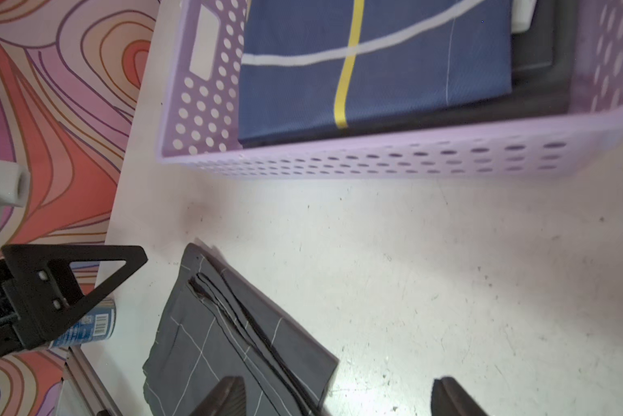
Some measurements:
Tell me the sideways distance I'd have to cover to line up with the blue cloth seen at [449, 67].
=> 5.9 centimeters right.
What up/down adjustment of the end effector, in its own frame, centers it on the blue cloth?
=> 9.9 centimeters up.
